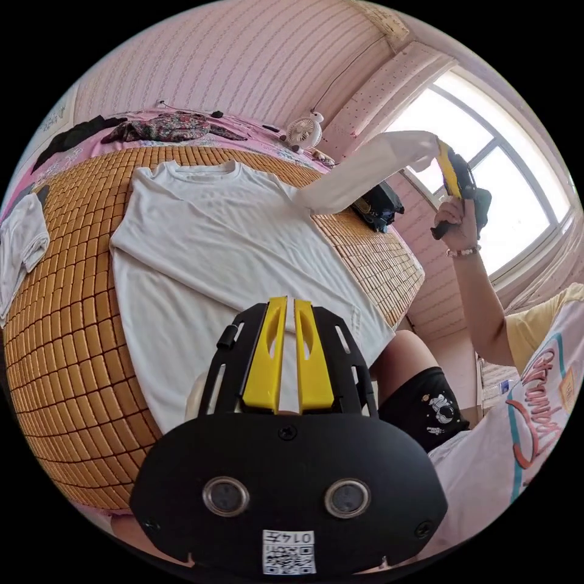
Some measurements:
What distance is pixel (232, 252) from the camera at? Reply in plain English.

Pixel (232, 252) appears at a camera distance of 11.0 inches.

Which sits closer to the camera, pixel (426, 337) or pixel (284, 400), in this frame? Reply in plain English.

Between pixel (284, 400) and pixel (426, 337), the nearer to the camera turns out to be pixel (284, 400).

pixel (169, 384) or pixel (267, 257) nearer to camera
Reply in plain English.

From the camera's viewpoint, the closer of pixel (169, 384) and pixel (267, 257) is pixel (169, 384).

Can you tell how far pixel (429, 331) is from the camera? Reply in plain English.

As far as I can tell, pixel (429, 331) is 56.2 inches from the camera.

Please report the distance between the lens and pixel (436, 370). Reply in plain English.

The depth of pixel (436, 370) is 11.8 inches.

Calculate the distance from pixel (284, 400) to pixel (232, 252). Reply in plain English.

The estimated distance from pixel (232, 252) to pixel (284, 400) is 9.8 inches.

